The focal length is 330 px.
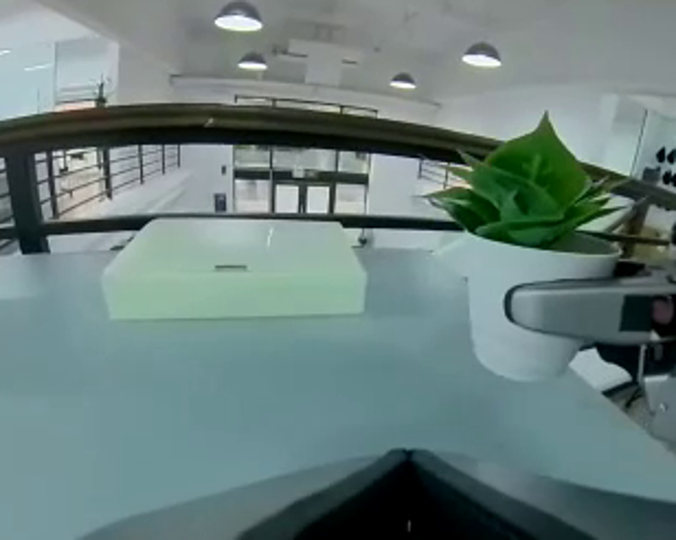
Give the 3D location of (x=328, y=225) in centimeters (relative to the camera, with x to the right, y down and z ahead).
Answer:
(-1.8, -7.9, 58.6)

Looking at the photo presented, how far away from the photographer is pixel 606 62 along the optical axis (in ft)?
9.216

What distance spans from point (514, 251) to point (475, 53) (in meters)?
4.547

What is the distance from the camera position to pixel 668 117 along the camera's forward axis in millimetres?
3210

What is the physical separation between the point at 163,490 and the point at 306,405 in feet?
0.428

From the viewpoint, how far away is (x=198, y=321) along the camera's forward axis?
38.4 centimetres

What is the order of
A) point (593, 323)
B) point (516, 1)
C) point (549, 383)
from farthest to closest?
1. point (516, 1)
2. point (549, 383)
3. point (593, 323)

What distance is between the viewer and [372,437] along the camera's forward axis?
0.804ft

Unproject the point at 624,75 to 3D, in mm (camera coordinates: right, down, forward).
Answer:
(3149, -2326, 2628)

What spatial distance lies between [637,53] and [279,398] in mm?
4688

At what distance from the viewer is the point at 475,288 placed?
0.213 metres

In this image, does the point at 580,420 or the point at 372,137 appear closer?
the point at 580,420

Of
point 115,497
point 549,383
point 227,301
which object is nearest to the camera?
point 115,497

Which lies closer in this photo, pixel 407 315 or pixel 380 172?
pixel 407 315

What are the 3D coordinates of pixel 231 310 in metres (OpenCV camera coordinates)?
(-0.127, 0.047, 0.393)

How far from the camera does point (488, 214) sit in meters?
0.222

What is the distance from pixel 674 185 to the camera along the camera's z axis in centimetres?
329.4

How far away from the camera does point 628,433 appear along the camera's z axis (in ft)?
0.731

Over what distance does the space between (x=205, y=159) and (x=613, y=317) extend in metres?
7.923

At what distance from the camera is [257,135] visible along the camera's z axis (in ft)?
2.097

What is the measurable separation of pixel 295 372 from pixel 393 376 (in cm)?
9.7

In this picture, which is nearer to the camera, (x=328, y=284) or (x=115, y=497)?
(x=115, y=497)

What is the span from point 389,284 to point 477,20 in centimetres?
590.2
